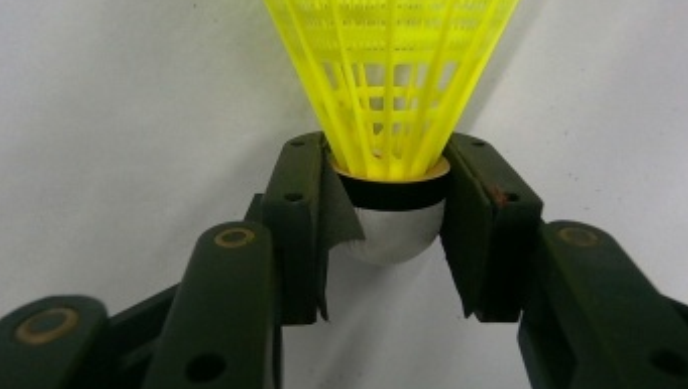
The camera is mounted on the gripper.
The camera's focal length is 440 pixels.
The yellow shuttlecock at pixel (392, 67) — depth, in cm? A rough figure will do.
6
Could you check if the spot at (142, 59) is closer to the camera than 20 centimetres? (yes/no)
yes
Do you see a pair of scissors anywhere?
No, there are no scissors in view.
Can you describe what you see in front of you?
A bright yellow shuttlecock with a rounded white base and a black band sits between the two dark fingers of my gripper. Its skirt points away from me and runs out of the top of the view. Behind it is a plain, pale grey surface.
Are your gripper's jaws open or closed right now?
Partly open, around an object.
